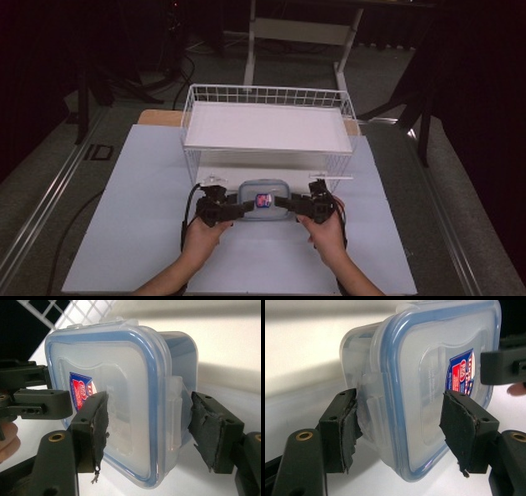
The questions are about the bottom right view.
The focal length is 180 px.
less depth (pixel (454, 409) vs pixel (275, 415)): Pixel (454, 409).
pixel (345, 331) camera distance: 8 inches.
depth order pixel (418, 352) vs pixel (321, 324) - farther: Pixel (321, 324).
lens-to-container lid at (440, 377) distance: 4 inches.
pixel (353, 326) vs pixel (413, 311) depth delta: 5 inches.
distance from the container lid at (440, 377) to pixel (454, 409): 1 inch.
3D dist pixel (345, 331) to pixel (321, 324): 1 inch.
